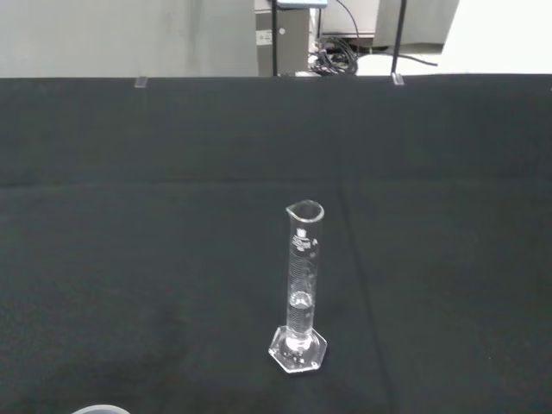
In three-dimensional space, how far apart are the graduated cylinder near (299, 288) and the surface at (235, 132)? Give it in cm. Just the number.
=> 46.0
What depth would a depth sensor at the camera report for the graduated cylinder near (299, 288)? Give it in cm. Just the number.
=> 48.4
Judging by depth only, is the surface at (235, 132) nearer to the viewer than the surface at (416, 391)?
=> no
